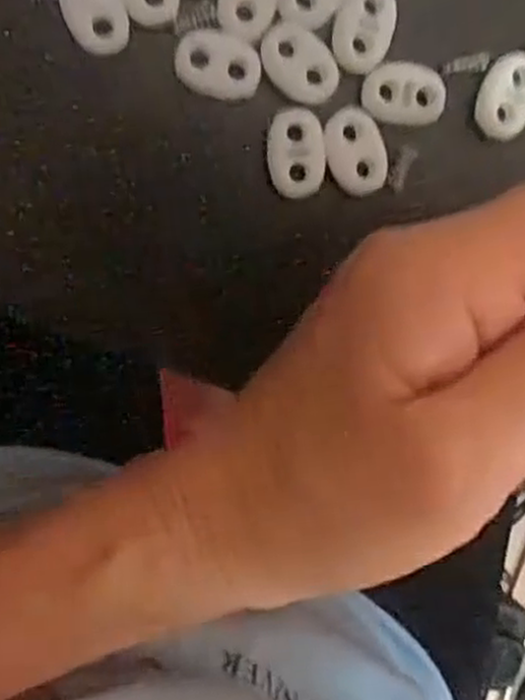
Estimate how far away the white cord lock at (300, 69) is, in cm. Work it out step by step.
Opposite edges: (266, 34), (332, 95)
Physical size: about 2.4 cm
Apparent size = sqrt((332 - 266)^2 + (95 - 34)^2) = 90 px
Focal length: about 800 px
Distance from the camera = focal length * physical size / apparent size = 800 * 2.4 / 90 = 21.3 cm
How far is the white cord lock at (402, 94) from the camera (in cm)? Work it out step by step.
Opposite edges: (360, 94), (445, 94)
Physical size: about 2.3 cm
Apparent size = 445 - 360 = 85 px
Distance from the camera = focal length * physical size / apparent size = 800 * 2.3 / 85 = 21.6 cm
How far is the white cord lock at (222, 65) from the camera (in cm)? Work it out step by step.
Opposite edges: (174, 65), (260, 65)
Physical size: about 2.2 cm
Apparent size = 260 - 174 = 86 px
Distance from the camera = focal length * physical size / apparent size = 800 * 2.2 / 86 = 20.5 cm
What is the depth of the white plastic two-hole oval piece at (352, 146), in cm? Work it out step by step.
Opposite edges: (354, 106), (354, 196)
Physical size: about 2.4 cm
Apparent size = 196 - 106 = 90 px
Distance from the camera = focal length * physical size / apparent size = 800 * 2.4 / 90 = 21.3 cm
